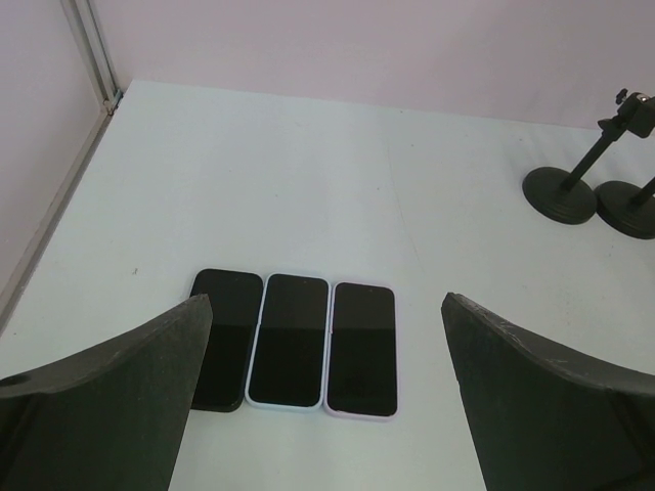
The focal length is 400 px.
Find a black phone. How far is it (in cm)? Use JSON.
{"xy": [235, 292], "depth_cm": 44.2}
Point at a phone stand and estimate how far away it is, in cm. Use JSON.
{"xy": [558, 193], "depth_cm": 60.2}
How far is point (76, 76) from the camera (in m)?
0.59
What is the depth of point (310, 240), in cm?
50.9
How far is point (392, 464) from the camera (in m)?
0.37
